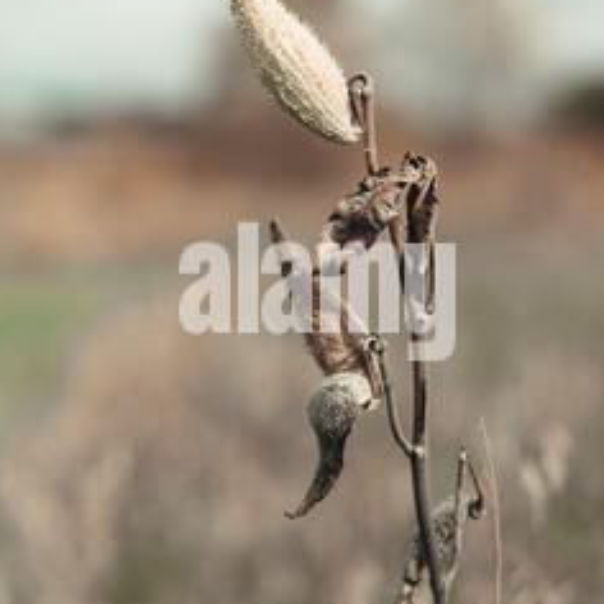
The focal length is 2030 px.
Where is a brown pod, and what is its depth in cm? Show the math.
Location: (331, 431)
Endpoints: (300, 518), (349, 374)
Apparent size = sqrt((349 - 300)^2 + (518 - 374)^2) = 152 px
Real size ≈ 6.0 cm
Distance = focal length * real size / apparent size = 2030 * 6.0 / 152 = 80.1 cm
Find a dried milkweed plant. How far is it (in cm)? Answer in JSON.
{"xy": [369, 387], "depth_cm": 82.0}
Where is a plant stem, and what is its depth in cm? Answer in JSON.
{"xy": [418, 495], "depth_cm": 83.4}
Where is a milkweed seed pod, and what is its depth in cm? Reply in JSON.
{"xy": [287, 52], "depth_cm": 81.3}
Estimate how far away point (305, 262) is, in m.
0.813
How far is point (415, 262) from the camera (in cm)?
81.8
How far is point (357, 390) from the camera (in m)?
0.811
